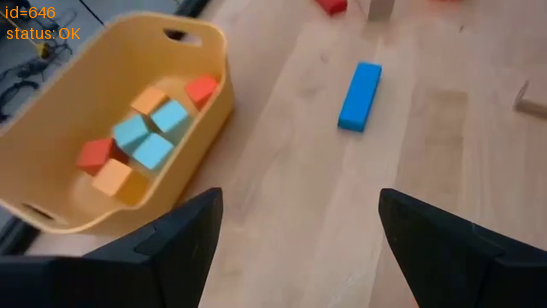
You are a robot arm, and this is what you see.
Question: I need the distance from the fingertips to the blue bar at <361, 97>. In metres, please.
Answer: The blue bar at <361, 97> sits 0.187 meters from the gripper's fingertips.

